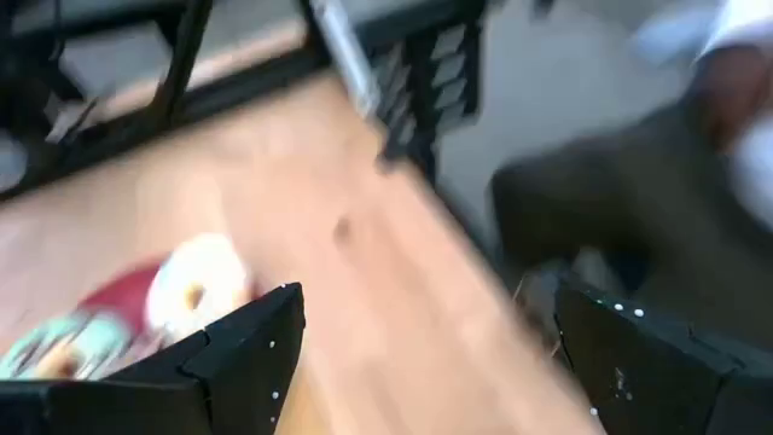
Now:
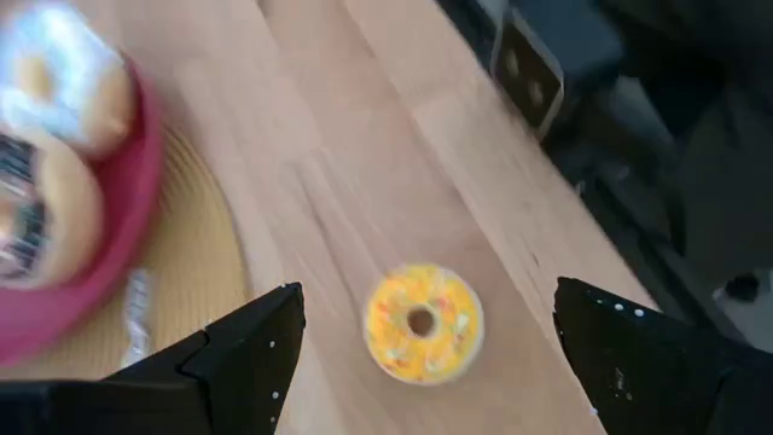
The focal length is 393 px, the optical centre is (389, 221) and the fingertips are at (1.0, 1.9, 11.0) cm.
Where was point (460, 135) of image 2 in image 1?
[492, 352]
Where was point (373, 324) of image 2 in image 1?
out of view
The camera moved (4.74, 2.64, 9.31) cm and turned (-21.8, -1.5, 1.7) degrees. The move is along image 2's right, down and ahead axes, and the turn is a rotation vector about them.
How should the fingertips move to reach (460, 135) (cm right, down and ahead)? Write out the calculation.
Same point in image 1: (492, 352)
Lens distortion: small
With the camera's turn undone = (492, 352) rotated by (21.8, 1.5, -1.7) degrees = (499, 195)
Shift in y = 195 - 135 = 60 px
Pixels from centre = 195 - 221 = -26 px
Depth = (focal length * move down - pixels from centre * move ahead) / shift = (393 * 2.64 - (-26) * 9.31) / 60 = (1037.52 - (-242.06)) / 60 = 1279.58 / 60 = 21.3 cm
Right of the camera = (x - centre x) * depth / focal length = (460 - 389) * 21.3 / 393 = 3.8 cm
Down from the camera = (y - centre y) * depth / focal length = (135 - 221) * 21.3 / 393 = -4.7 cm
Offset = (right, down, depth) - fingertips = (3.8, -4.7, 21.3) - (1.0, 1.9, 11.0) = (2.8, -6.6, 10.3) cm
Would the fingertips close on that exact spot? no
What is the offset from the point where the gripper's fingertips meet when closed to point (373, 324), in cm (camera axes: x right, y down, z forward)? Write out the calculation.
Same point in image 1: out of view, so can't triangulate
Estimated depth ~ 17.3 cm
Right of the camera = (x - centre x) * depth / focal length = (373 - 389) * 17.3 / 393 = -0.7 cm
Down from the camera = (y - centre y) * depth / focal length = (324 - 221) * 17.3 / 393 = 4.5 cm
Offset = (right, down, depth) - fingertips = (-0.7, 4.5, 17.3) - (1.0, 1.9, 11.0) = (-1.7, 2.6, 6.3) cm
Would the fingertips close on that exact spot? no
